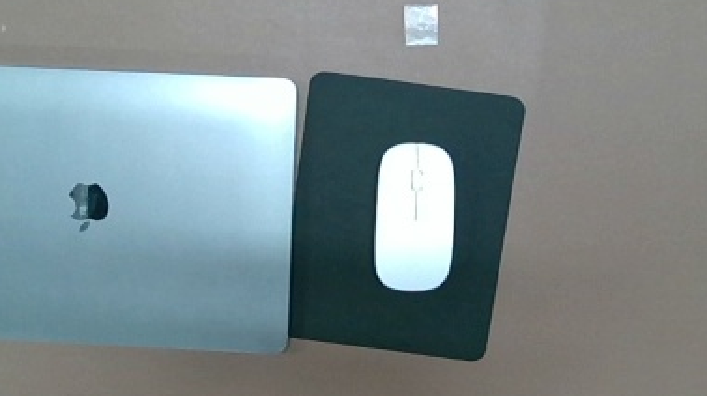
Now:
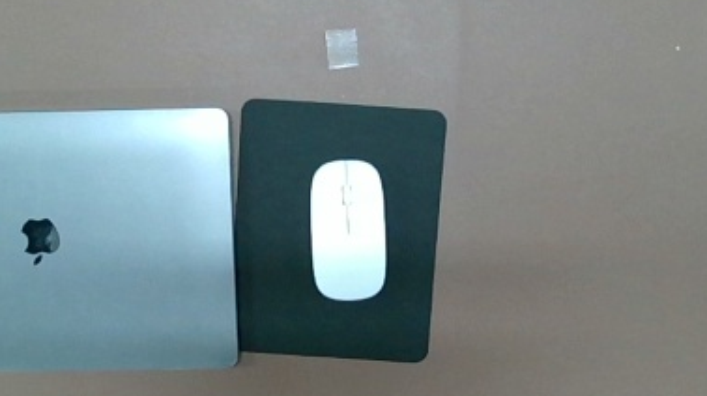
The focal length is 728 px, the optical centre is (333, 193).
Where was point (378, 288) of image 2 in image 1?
[441, 280]
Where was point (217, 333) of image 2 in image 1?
[268, 317]
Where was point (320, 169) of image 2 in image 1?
[390, 150]
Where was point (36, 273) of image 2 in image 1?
[81, 241]
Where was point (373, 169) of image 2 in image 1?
[445, 154]
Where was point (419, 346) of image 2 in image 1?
[477, 344]
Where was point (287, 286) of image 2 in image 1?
[344, 272]
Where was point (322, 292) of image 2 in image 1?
[382, 280]
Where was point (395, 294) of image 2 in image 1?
[458, 287]
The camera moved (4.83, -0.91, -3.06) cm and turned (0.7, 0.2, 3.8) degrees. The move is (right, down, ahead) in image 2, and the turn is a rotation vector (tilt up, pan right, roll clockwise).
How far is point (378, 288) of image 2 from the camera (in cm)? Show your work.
In image 1: (441, 280)
Lens distortion: small
With the camera's turn undone = (441, 280) rotated by (-0.7, -0.2, -3.8) degrees = (444, 282)
Shift in x = 444 - 378 = 66 px
Pixels from centre = 444 - 333 = 111 px
Depth = (focal length * move right - pixels from centre * move ahead) / shift = (728 * 4.83 - 111 * (-3.06)) / 66 = (3516.24 - (-339.66)) / 66 = 3855.9 / 66 = 58.4 cm
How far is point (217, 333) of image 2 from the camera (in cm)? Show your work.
In image 1: (268, 317)
Lens distortion: small
With the camera's turn undone = (268, 317) rotated by (-0.7, -0.2, -3.8) degrees = (274, 330)
Shift in x = 274 - 217 = 57 px
Pixels from centre = 274 - 333 = -59 px
Depth = (focal length * move right - pixels from centre * move ahead) / shift = (728 * 4.83 - (-59) * (-3.06)) / 57 = (3516.24 - 180.54) / 57 = 3335.7 / 57 = 58.5 cm
